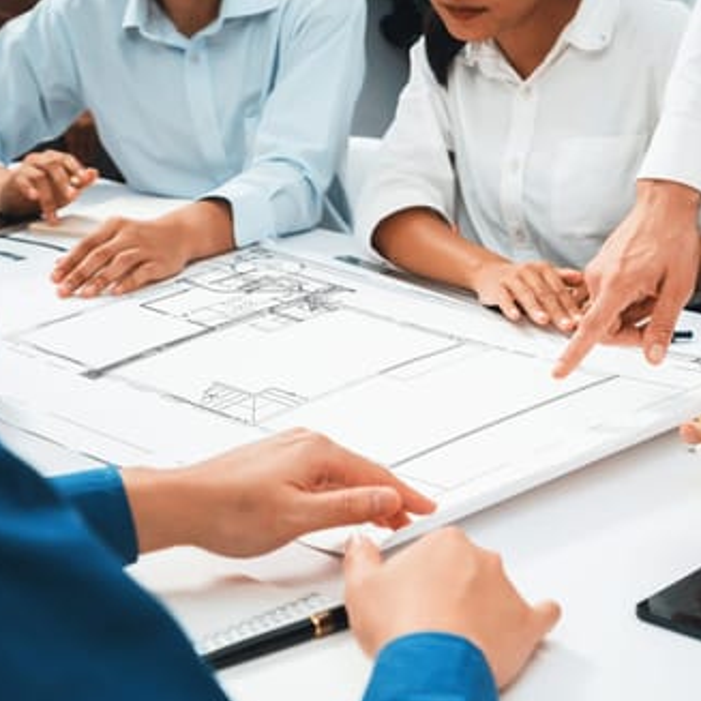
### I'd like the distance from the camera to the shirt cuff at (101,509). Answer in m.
1.355 meters

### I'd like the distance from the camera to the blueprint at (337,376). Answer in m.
1.686 meters

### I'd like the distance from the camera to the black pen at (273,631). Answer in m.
1.277 meters

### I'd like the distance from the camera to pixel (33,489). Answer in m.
0.955 meters

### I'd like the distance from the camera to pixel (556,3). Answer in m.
2.194 meters

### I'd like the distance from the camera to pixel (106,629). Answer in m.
0.963 meters

